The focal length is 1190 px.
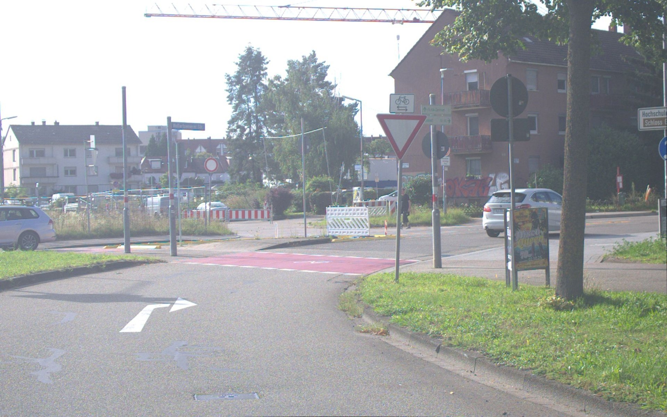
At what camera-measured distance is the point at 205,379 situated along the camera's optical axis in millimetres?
9951

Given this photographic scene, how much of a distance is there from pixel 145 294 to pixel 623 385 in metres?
11.7

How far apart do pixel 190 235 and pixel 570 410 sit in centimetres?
2952

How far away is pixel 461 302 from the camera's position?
15315 millimetres

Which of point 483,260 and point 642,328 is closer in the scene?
point 642,328

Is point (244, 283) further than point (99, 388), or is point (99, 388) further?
point (244, 283)

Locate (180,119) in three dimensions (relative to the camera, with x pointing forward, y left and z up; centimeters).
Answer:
(3102, 393, 220)

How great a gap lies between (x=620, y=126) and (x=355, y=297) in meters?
61.2

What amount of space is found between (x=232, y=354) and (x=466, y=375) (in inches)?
101

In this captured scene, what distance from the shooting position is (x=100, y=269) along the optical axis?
24.6 m

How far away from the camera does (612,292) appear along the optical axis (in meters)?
16.3

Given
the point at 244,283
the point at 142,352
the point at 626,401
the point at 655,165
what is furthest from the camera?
the point at 655,165

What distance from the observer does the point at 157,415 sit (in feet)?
27.7

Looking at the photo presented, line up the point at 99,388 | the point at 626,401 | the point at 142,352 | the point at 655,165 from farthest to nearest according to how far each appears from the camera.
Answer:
the point at 655,165 → the point at 142,352 → the point at 99,388 → the point at 626,401

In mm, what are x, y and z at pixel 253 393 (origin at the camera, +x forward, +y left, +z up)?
(9412, 619, -1485)

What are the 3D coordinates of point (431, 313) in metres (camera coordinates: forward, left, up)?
(14.18, -1.19, -1.30)

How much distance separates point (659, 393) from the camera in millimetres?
8206

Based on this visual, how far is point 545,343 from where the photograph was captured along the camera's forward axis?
11123mm

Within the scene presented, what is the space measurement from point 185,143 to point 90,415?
29.3 meters

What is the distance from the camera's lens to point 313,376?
33.1 ft

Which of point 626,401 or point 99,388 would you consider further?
point 99,388

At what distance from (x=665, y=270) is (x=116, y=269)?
1131 cm

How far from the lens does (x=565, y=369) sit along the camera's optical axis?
9.36 metres
